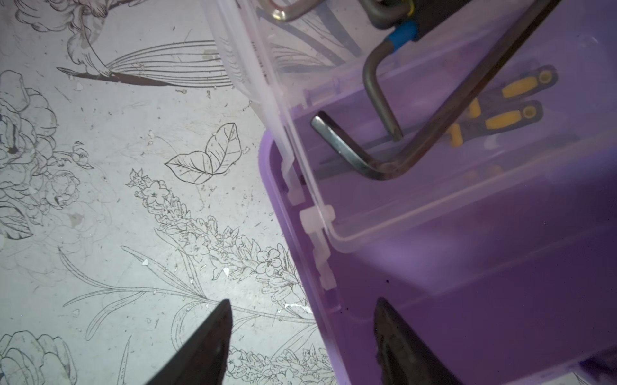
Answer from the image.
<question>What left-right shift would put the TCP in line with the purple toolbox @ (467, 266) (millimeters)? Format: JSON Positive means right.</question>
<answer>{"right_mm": 128}</answer>
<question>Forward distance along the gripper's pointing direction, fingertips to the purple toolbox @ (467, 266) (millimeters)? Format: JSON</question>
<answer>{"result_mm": 66}</answer>
